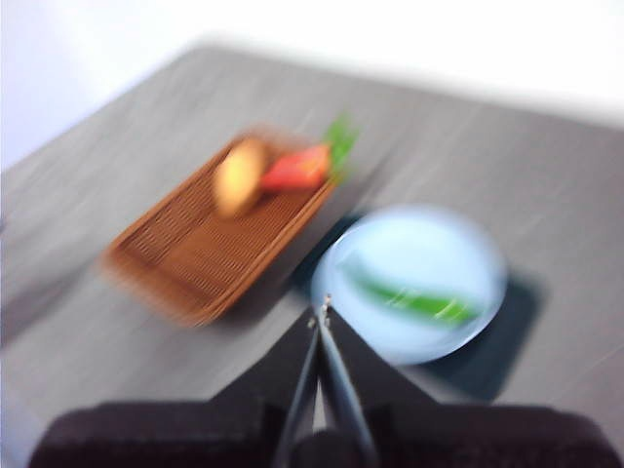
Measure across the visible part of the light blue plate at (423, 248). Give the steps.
True size ≈ 19.4 cm
Edge pixels: (350, 228), (479, 331)
Size in pixels = √((479 - 350)² + (331 - 228)²) = 165 px
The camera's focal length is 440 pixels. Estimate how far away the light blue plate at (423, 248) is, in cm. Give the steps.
Depth = focal length × true size / size in pixels = 440 × 19.4 / 165 = 51.7 cm
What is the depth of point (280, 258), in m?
0.579
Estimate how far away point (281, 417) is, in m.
0.071
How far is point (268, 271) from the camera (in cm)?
56.8
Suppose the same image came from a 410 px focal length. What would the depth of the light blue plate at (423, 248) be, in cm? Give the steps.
Depth = focal length × true size / size in pixels = 410 × 19.4 / 165 = 48.2 cm
